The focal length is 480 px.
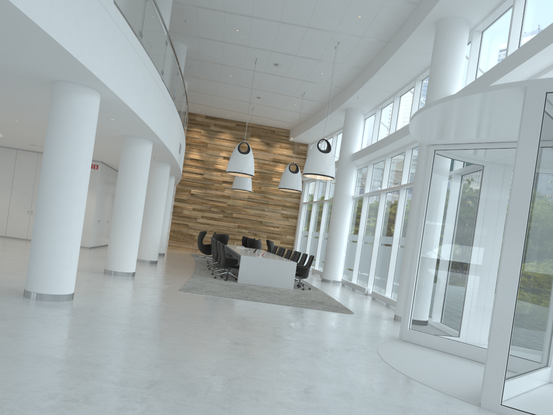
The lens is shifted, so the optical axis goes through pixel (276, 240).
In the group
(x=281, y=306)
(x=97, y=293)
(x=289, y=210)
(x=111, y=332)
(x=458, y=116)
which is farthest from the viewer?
(x=289, y=210)

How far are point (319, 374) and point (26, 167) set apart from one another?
1518 centimetres

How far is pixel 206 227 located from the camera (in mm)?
23462

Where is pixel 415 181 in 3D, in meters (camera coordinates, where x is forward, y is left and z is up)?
(9.78, -2.83, 1.21)

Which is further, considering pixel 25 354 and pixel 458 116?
pixel 458 116

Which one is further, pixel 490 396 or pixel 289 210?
pixel 289 210

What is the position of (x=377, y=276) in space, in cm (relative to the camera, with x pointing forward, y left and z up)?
(1428, -302, -108)

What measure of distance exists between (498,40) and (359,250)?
8.34 metres

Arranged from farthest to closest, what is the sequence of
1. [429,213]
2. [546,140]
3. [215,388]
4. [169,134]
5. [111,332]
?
[169,134]
[429,213]
[111,332]
[546,140]
[215,388]

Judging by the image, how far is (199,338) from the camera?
19.1ft

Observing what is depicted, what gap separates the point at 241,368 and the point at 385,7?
358 inches

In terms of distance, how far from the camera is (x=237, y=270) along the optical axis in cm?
1617

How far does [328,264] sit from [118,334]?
39.1 ft

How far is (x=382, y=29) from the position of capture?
1168cm

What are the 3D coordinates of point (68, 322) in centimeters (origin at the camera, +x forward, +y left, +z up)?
(571, 248, -97)

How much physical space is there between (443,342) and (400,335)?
2.42 ft

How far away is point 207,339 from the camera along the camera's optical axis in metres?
5.82

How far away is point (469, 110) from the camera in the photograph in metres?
5.58

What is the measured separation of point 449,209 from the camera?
728 centimetres

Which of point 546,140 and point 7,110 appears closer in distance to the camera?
point 546,140

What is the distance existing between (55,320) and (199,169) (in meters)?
18.2

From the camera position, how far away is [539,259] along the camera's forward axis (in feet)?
14.5

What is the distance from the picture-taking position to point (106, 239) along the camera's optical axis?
19.2 m
